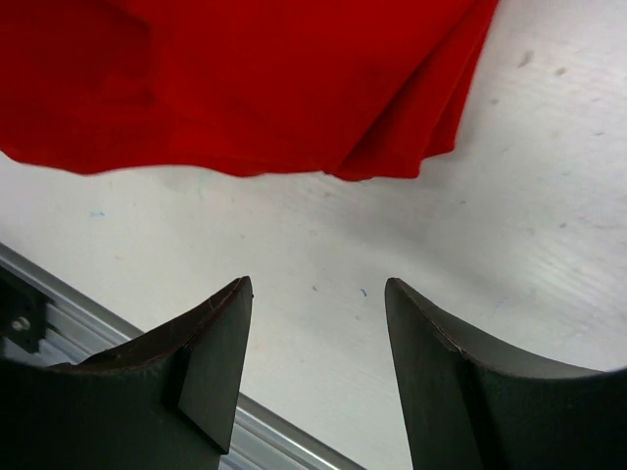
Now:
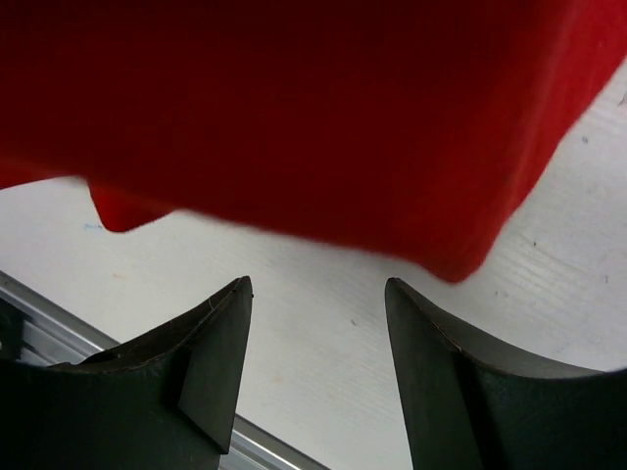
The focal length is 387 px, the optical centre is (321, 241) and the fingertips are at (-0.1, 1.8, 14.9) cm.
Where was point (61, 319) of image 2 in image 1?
[82, 304]
